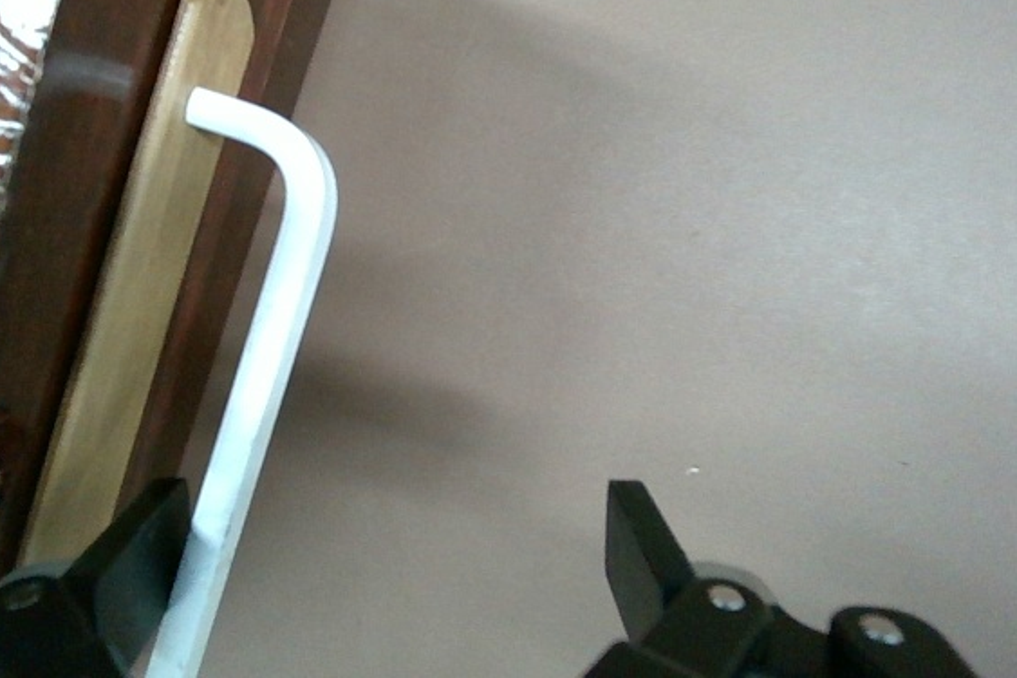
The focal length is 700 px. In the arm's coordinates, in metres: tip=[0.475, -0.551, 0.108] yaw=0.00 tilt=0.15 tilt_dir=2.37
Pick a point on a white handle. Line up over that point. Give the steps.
White handle: pixel (304, 167)
Spot straight below the gripper: (451, 411)
Error right in the image ≈ -0.011 m
Error up in the image ≈ 0.078 m
Image right, in the arm's axes = (cos(yaw), sin(yaw)) = (cos(0.00), sin(0.00)) = (1.000, 0.000)
Image up, in the arm's axes = (-sin(yaw), cos(yaw)) = (0.000, 1.000)
Move = error right × image right + error up × image up = -0.011 × (1.000, 0.000) + 0.078 × (0.000, 1.000) = (-0.011, 0.078) m
New position = tip + move = (0.475, -0.551) + (-0.011, 0.078) = (0.464, -0.473) m
Length of the move = √((-0.011)² + 0.078²) = 0.079 m
Lined up before moving (within 0.02 m)? 0.079 ≥ 0.02, so no
